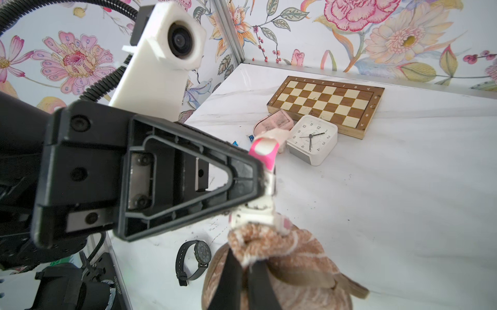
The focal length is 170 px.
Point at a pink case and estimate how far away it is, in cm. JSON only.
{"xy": [274, 122], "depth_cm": 40.8}
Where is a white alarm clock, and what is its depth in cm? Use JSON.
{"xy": [312, 140], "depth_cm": 36.9}
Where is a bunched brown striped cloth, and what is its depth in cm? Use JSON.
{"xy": [272, 246], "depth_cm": 7.6}
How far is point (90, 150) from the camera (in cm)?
8.7
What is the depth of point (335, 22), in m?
0.45
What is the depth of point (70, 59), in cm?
43.7
